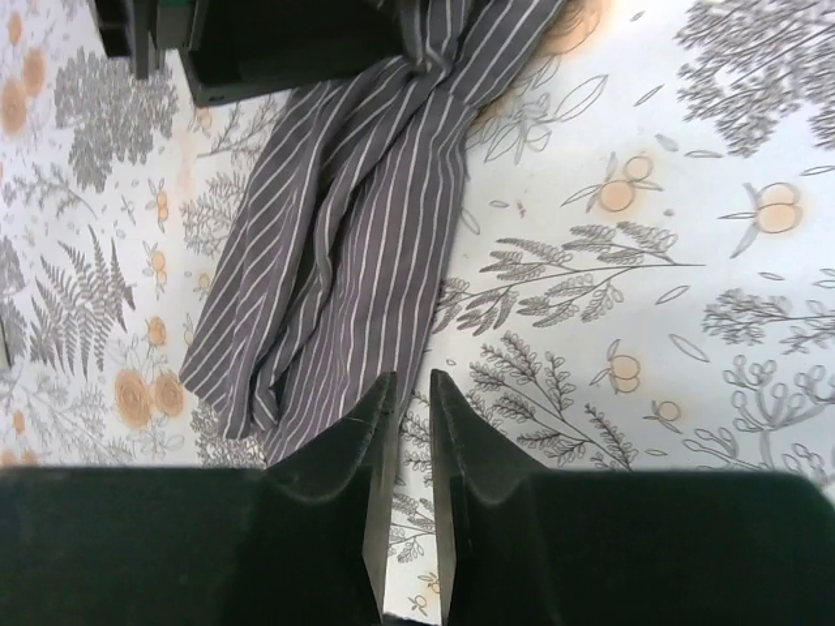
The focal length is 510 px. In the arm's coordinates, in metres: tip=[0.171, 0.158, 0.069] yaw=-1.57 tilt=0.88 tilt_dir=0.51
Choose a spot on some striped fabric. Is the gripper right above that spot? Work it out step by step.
Striped fabric: pixel (329, 277)
Spot straight below the gripper: (497, 348)
Error right in the picture: about -0.070 m
Error up in the picture: about 0.027 m
Picture right, in the arm's axes = (cos(yaw), sin(yaw)) = (cos(-1.57), sin(-1.57)) = (0.001, -1.000)
Picture up, in the arm's axes = (-sin(yaw), cos(yaw)) = (1.000, 0.001)
Move = error right * picture right + error up * picture up = -0.070 * (0.001, -1.000) + 0.027 * (1.000, 0.001) = (0.027, 0.070) m
Goal = tip + move = (0.171, 0.158) + (0.027, 0.070) = (0.198, 0.228) m
Distance to move = sqrt(0.027^2 + 0.070^2) = 0.075 m
Lined up (within 0.02 m)? 0.075 >= 0.02, so no
